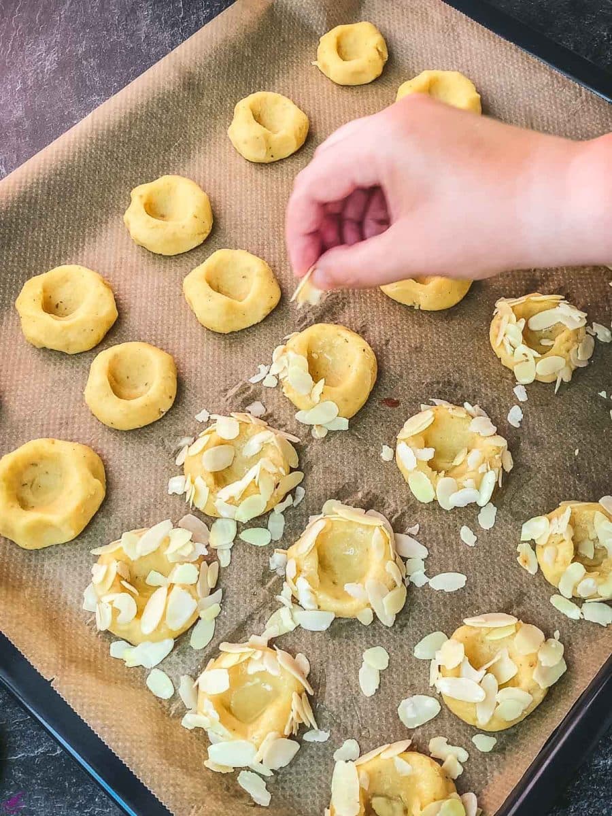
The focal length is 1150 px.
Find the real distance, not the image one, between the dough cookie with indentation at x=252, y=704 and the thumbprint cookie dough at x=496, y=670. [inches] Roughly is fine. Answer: 3 inches
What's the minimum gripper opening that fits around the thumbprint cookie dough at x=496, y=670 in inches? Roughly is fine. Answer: 2 inches
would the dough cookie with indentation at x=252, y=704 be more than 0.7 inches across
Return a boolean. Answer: True
